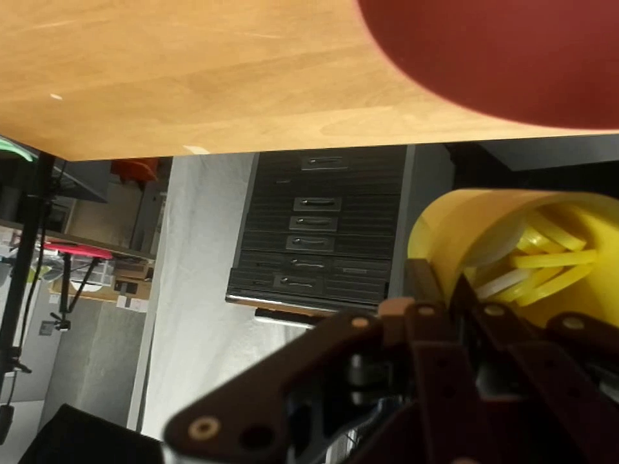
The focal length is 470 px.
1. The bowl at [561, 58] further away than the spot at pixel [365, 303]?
No
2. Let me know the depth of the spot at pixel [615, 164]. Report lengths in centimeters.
159.6
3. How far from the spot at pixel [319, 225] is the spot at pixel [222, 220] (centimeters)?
58.3
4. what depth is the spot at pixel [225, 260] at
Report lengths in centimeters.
211.8
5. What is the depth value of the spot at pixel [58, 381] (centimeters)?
450.9
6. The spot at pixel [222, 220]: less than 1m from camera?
No
